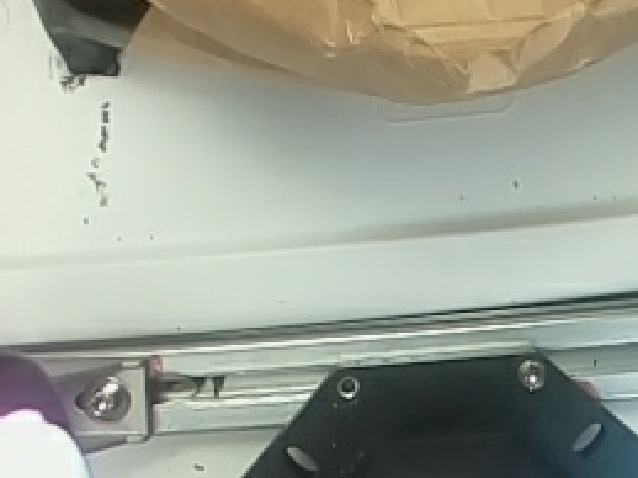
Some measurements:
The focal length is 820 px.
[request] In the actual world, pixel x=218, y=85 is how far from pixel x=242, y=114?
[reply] 1.4 centimeters
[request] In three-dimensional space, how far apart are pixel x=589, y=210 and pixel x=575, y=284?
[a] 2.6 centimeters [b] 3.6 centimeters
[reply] a
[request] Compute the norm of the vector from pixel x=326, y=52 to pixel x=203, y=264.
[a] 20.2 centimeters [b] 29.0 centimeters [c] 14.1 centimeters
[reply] c
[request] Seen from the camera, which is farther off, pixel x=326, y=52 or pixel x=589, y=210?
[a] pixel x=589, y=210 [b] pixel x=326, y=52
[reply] a
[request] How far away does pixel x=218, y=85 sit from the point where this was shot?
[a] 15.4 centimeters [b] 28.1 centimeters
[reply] b
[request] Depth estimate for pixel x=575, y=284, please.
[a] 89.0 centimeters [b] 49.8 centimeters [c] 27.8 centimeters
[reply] c
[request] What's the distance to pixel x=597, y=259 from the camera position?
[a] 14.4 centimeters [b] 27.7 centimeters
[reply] b
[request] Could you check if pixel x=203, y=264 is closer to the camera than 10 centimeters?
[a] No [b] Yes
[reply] a
